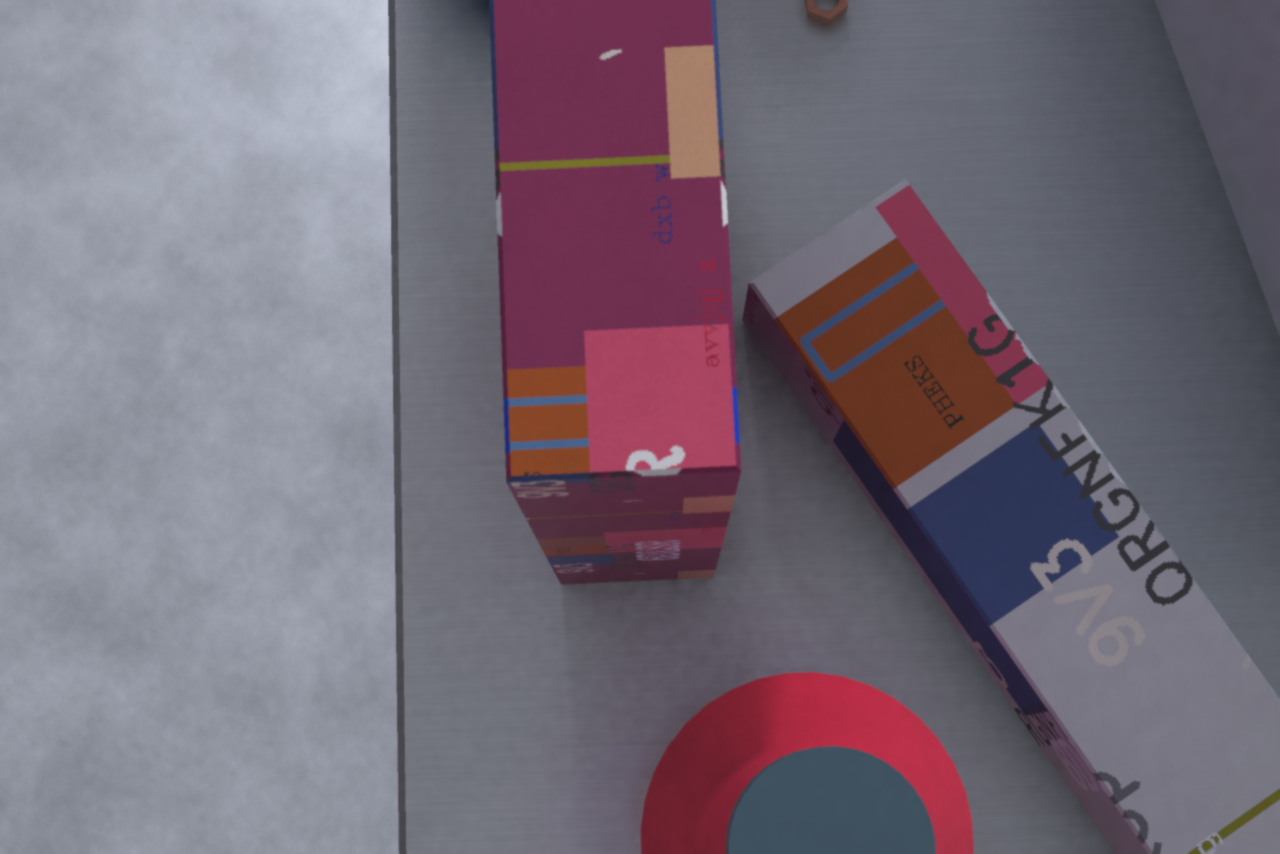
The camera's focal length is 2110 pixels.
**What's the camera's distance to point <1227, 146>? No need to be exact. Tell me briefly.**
About 49 centimetres.

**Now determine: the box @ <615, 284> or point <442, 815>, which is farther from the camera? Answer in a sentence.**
Point <442, 815> lies farther out.

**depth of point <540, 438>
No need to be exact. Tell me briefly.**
32 centimetres, roughly.

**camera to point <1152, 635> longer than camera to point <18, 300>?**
no

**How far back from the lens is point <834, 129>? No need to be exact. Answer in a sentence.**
It's about 51 centimetres away.

